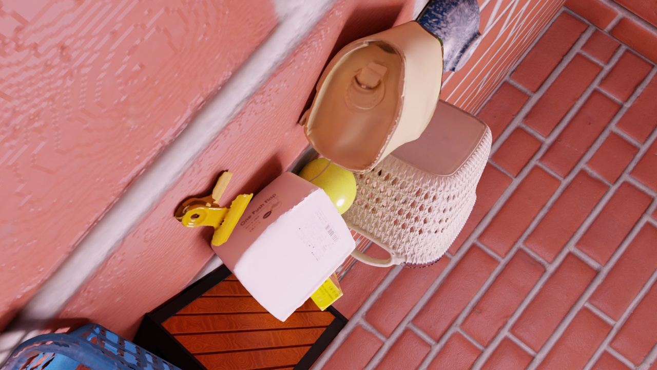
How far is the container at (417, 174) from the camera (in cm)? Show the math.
Edge pixels: (454, 105), (374, 265)
Physical size ≈ 24.1 cm
Size in the image = √((454 - 374)² + (265 - 105)²) = 179 px
Focal length ≈ 470 px
Distance = focal length × physical size / size in the image = 470 × 24.1 / 179 = 63.3 cm
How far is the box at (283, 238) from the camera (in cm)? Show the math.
Edge pixels: (329, 197), (243, 285)
Physical size ≈ 11.8 cm
Size in the image = √((329 - 243)² + (285 - 197)²) = 123 px
Distance = focal length × physical size / size in the image = 470 × 11.8 / 123 = 45.1 cm
